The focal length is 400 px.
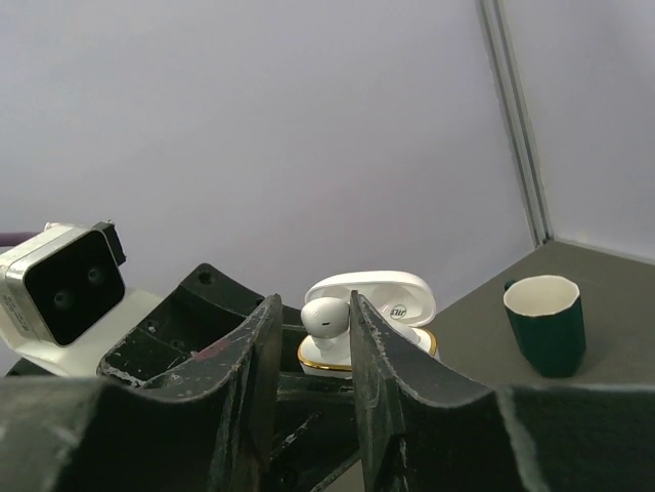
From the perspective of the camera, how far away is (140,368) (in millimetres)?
160

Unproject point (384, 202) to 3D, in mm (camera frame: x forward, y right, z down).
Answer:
(699, 99, -81)

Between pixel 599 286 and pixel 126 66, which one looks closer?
pixel 126 66

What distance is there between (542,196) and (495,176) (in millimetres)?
111

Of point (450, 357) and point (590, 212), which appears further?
point (590, 212)

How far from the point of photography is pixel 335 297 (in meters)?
0.158

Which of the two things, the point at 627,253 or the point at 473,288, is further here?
the point at 473,288

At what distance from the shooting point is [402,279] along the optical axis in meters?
0.149

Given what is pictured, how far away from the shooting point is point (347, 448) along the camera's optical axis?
155 mm

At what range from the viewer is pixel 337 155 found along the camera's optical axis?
0.649 metres

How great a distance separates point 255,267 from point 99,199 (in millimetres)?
241

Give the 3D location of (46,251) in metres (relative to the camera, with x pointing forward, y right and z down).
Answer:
(0.165, -0.117, 0.001)

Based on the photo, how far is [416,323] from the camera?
0.153 meters

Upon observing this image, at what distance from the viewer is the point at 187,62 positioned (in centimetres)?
54.4

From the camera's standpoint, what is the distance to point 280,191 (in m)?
0.631

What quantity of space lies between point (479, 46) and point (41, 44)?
0.656m

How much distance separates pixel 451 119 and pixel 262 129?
33.8 centimetres
